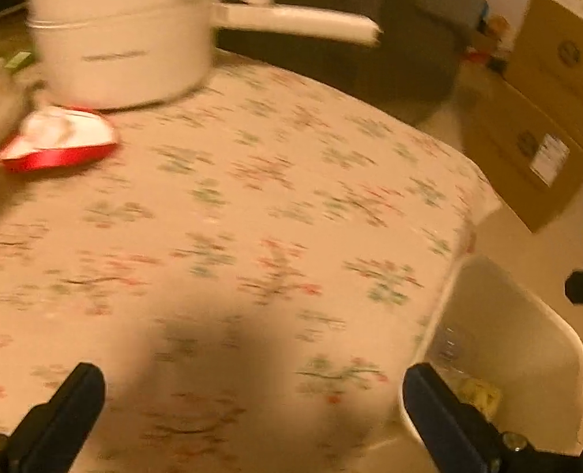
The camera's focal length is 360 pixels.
range offset the surface at (500, 349) behind the surface at (172, 286) - 18 centimetres
nearer to lens (the surface at (241, 289) / the surface at (358, 169)) - The surface at (241, 289)
the surface at (435, 179) range from camera - 34 centimetres
